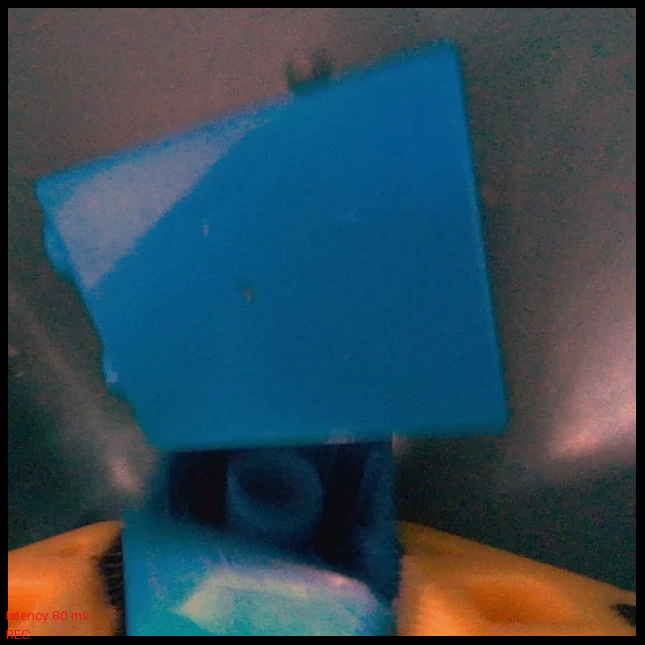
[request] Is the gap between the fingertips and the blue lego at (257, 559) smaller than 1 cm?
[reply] No
